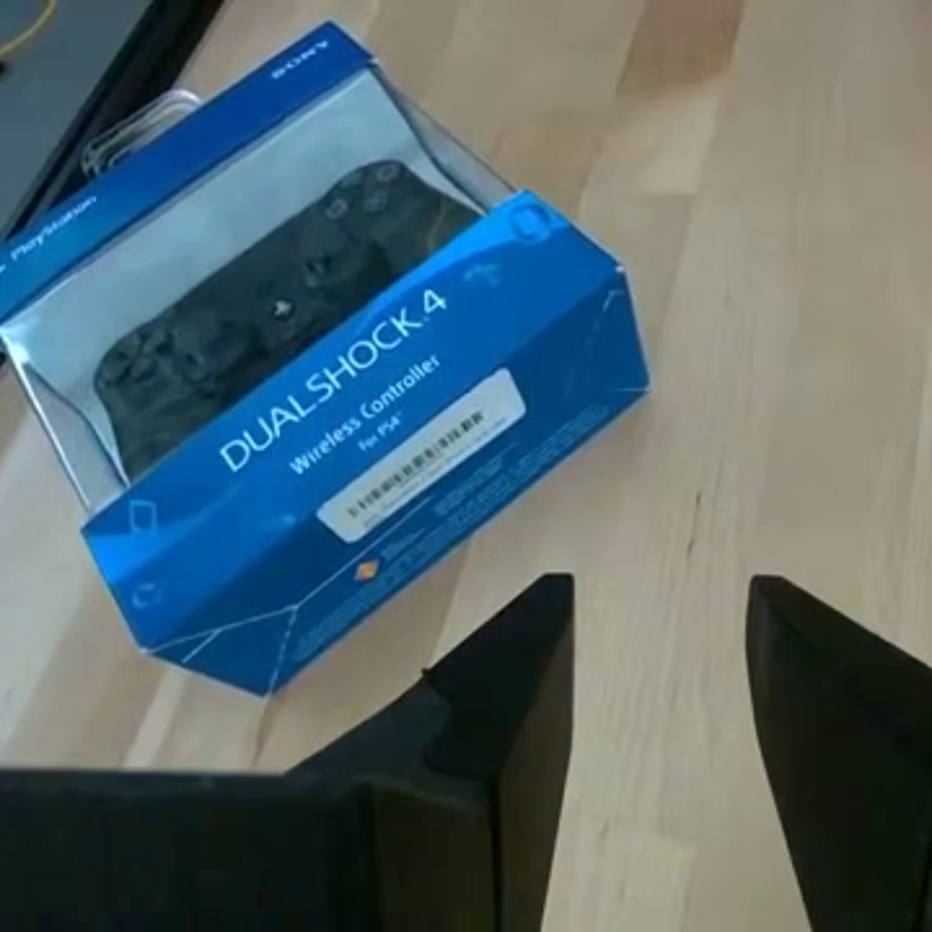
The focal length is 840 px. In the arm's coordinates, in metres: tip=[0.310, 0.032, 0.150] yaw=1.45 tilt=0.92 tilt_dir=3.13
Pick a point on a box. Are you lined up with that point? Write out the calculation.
Box: pixel (291, 469)
Where the gripper would land if lowered vertically: (703, 828)
Error right in the picture: about -0.105 m
Error up in the picture: about 0.085 m
Picture right, in the arm's axes = (cos(yaw), sin(yaw)) = (cos(1.45), sin(1.45)) = (0.121, 0.993)
Picture up, in the arm's axes = (-sin(yaw), cos(yaw)) = (-0.993, 0.121)
Move = error right * picture right + error up * picture up = -0.105 * (0.121, 0.993) + 0.085 * (-0.993, 0.121) = (-0.097, -0.094) m
Goal = tip + move = (0.310, 0.032) + (-0.097, -0.094) = (0.213, -0.062) m
Distance to move = sqrt((-0.097)^2 + (-0.094)^2) = 0.135 m
Lined up (within 0.02 m)? 0.135 >= 0.02, so no
